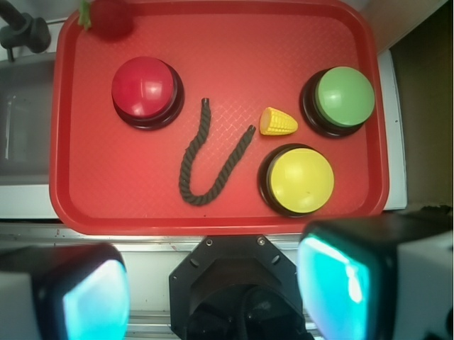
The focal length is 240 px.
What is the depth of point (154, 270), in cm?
27.8
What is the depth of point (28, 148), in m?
0.284
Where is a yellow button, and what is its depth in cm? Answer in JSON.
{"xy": [301, 180], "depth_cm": 25.3}
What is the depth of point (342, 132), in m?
0.273
